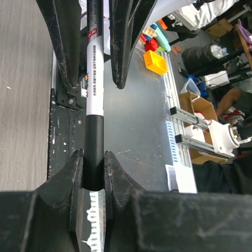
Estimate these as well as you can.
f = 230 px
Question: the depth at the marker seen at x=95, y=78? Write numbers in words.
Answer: Thirteen centimetres.

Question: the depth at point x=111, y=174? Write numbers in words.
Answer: Ten centimetres.

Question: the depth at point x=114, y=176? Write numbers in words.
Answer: Ten centimetres.

